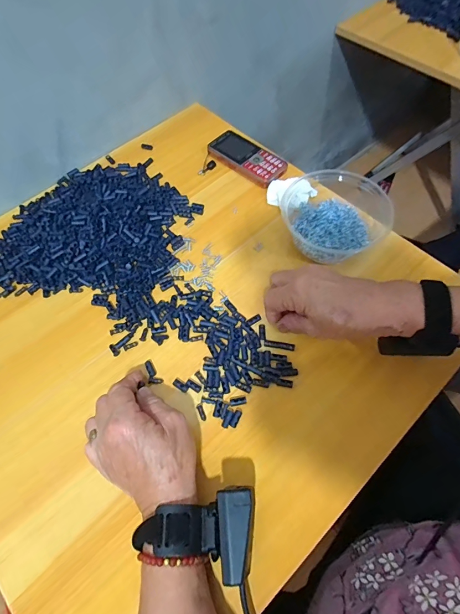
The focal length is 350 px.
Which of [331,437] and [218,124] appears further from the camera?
[218,124]

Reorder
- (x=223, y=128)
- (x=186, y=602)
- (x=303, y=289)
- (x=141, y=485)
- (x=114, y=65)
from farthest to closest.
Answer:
(x=223, y=128)
(x=114, y=65)
(x=303, y=289)
(x=141, y=485)
(x=186, y=602)

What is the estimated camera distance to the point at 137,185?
0.538 metres

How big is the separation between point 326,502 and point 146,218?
416mm

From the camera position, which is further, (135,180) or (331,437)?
(135,180)

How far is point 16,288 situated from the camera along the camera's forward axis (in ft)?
1.527

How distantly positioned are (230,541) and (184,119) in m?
0.631

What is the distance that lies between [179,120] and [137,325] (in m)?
0.401

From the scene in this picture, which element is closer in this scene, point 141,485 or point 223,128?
point 141,485

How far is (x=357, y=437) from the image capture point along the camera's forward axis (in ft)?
1.197

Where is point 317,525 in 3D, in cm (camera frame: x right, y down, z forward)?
(8.4, 21.1, 33.4)

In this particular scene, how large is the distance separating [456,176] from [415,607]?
3.532 ft

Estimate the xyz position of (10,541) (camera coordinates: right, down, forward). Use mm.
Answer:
(-210, 224, 331)

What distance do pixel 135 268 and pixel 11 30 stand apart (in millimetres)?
320

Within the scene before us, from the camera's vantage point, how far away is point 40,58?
45.4 centimetres

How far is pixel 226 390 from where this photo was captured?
39.2 cm

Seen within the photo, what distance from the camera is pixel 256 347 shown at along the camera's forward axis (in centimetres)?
41.4

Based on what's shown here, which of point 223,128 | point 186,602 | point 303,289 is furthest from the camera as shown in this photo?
point 223,128

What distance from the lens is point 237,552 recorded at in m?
0.288

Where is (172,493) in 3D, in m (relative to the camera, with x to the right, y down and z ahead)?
(-0.049, 0.160, 0.298)

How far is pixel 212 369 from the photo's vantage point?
1.322 feet

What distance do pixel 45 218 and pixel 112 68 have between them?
9.54 inches

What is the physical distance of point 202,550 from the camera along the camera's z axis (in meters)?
0.287
